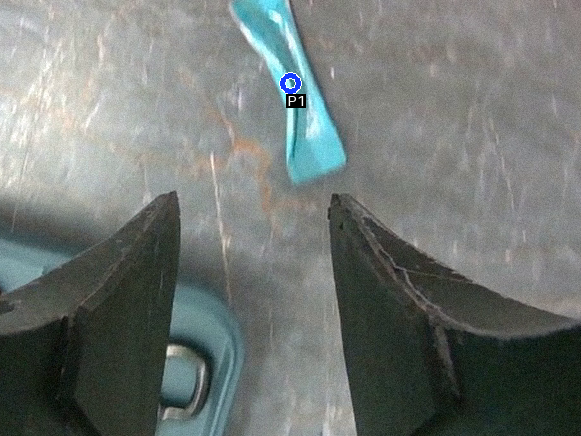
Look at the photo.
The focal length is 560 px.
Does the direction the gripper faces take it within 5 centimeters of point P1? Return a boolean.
true

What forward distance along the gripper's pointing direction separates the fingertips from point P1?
Close to 6.8 centimeters.

